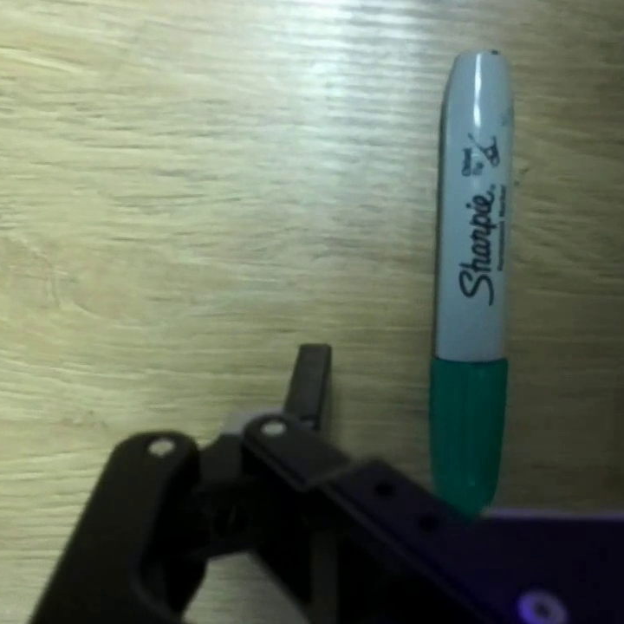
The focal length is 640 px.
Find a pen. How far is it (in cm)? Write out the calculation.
Position in the image: (477, 109)
Endpoints: (436, 280), (506, 283)
Apparent size = √((506 − 436)² + (283 − 280)²) = 70 px
True size ≈ 2.1 cm
Depth = focal length × true size / apparent size = 640 × 2.1 / 70 = 19.2 cm
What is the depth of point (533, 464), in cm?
21.0
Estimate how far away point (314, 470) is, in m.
0.101
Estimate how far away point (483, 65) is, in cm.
18.0
